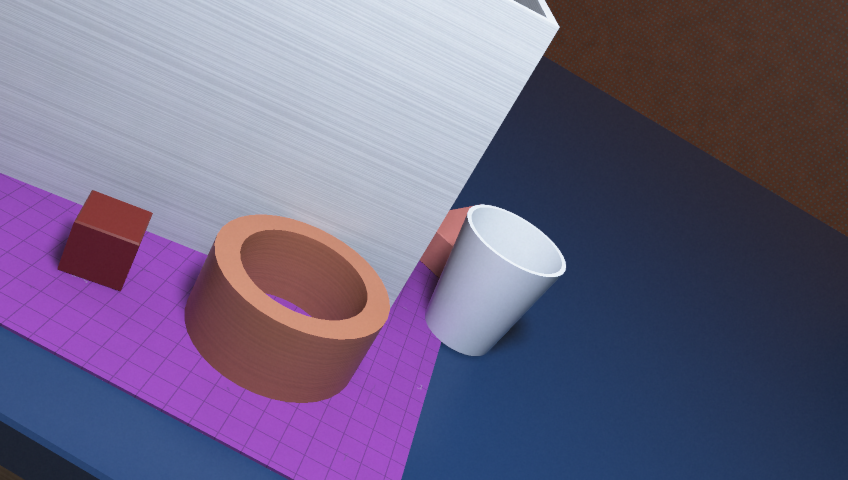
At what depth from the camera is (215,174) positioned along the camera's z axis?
1.628 ft

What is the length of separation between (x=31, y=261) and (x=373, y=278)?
18.5cm

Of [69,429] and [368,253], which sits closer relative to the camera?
[69,429]

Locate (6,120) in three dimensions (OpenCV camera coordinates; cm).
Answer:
(-23.4, -6.7, 47.6)

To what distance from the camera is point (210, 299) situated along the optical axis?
0.442 m

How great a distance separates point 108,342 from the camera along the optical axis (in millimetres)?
426

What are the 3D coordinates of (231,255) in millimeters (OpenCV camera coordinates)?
(-102, 8, 450)

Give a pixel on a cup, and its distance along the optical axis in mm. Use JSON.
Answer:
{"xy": [489, 280], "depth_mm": 536}

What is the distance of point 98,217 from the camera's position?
17.54 inches

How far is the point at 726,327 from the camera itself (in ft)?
2.764

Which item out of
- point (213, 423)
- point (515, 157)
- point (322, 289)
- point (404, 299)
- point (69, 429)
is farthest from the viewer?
point (515, 157)

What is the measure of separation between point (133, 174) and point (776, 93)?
3555 millimetres

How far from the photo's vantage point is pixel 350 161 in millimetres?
494

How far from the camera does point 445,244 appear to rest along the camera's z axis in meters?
0.632

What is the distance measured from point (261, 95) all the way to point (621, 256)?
0.495m

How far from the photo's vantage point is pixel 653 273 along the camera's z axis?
2.839ft

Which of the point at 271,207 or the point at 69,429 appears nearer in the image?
the point at 69,429

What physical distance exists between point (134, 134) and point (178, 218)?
0.057 meters
